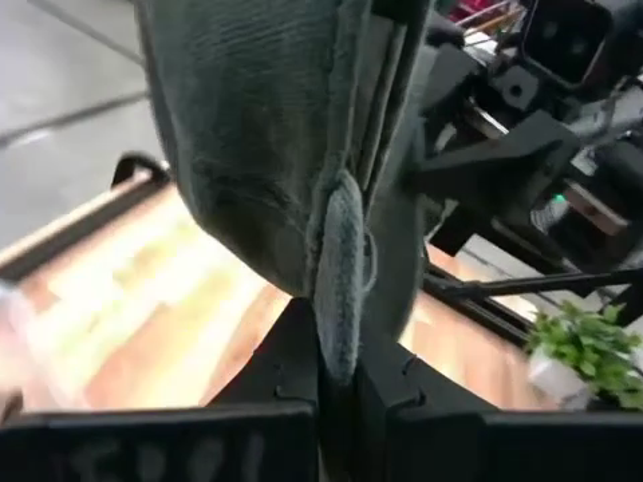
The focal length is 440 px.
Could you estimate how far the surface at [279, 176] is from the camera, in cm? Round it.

11 cm.

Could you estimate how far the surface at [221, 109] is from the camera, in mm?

113 mm.

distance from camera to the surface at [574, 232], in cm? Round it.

24 cm.

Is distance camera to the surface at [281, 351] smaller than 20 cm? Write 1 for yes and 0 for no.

1

